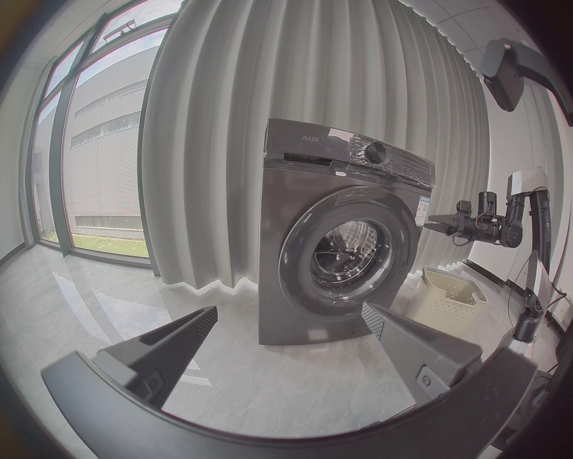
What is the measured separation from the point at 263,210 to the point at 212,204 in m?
0.501

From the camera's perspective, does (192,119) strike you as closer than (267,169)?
No

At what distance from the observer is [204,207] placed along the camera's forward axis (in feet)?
2.474

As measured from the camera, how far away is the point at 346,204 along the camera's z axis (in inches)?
16.05

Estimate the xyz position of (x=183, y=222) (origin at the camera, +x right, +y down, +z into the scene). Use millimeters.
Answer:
(-524, -34, 710)

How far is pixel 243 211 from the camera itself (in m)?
0.830

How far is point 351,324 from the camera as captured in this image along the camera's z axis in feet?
1.912

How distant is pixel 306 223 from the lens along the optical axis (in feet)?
1.358

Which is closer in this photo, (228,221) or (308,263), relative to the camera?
(308,263)

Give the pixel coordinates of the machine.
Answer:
(340,239)

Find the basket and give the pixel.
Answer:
(451, 292)

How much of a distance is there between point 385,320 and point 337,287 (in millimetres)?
544

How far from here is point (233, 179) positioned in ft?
2.380

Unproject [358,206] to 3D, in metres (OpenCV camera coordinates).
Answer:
(0.207, -0.065, 0.413)

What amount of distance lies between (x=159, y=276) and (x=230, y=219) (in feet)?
2.482

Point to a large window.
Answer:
(101, 148)

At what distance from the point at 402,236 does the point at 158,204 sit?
112.4cm

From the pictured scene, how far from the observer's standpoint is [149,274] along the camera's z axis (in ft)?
2.975

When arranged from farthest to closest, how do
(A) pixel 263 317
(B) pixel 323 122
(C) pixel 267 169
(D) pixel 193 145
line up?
(B) pixel 323 122 > (D) pixel 193 145 > (A) pixel 263 317 > (C) pixel 267 169

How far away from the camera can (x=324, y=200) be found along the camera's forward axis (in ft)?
1.304
